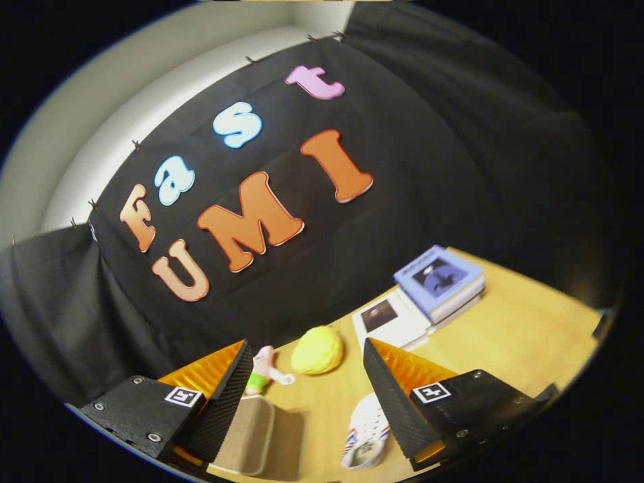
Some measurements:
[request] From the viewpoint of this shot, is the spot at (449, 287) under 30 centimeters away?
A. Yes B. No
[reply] B
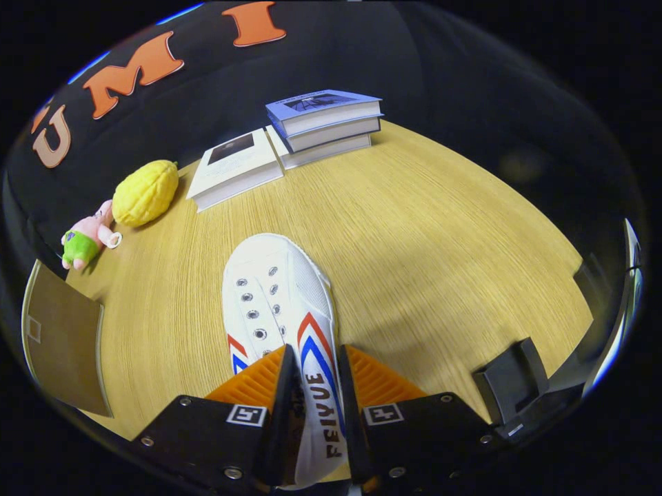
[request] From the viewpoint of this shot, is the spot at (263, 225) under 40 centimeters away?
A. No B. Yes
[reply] B
